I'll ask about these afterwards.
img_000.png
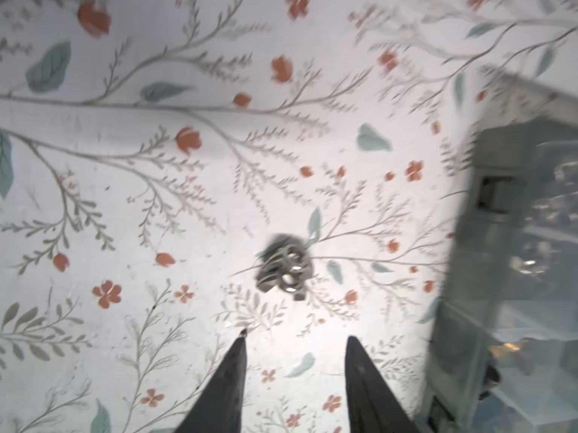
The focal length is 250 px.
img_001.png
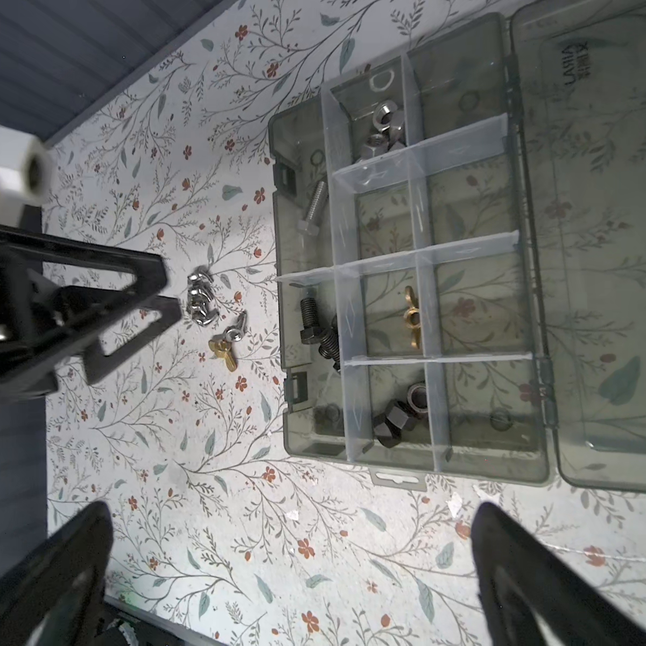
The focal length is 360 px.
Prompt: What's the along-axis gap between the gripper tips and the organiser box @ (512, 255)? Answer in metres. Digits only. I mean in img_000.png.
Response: 0.085

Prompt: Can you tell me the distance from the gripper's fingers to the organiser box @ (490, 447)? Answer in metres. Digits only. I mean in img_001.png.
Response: 0.244

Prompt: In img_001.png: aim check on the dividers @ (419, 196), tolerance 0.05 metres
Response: Nope

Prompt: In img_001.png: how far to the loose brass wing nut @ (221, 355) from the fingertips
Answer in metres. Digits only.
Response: 0.331

